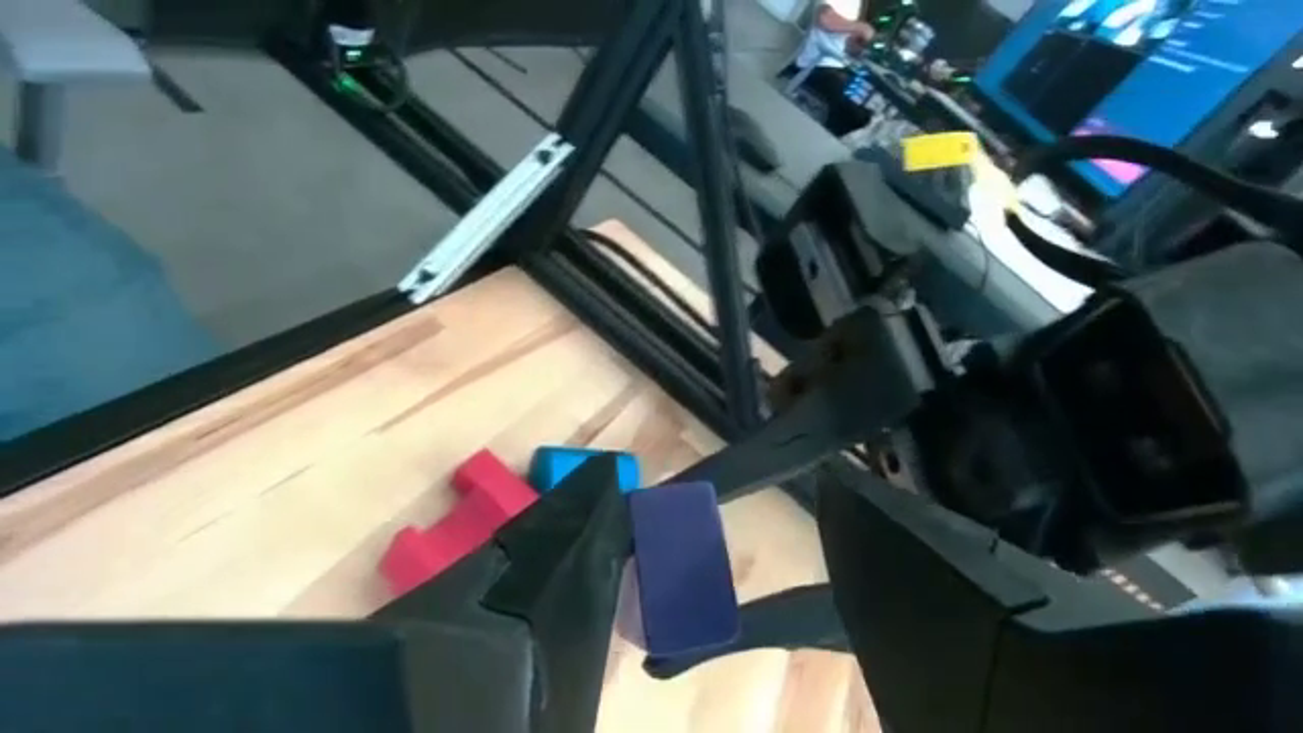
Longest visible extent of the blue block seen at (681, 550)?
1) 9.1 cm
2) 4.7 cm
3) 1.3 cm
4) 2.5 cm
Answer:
4
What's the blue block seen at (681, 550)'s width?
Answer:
1.4 cm
